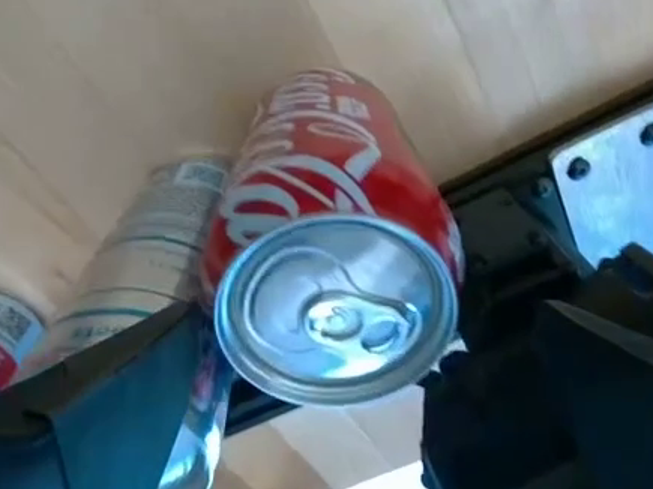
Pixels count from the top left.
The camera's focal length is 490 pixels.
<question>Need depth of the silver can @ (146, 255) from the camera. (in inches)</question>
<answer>5.8 inches</answer>
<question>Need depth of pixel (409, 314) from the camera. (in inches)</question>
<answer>4.3 inches</answer>
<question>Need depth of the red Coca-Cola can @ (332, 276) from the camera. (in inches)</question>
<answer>4.1 inches</answer>
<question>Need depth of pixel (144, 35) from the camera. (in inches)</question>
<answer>7.5 inches</answer>
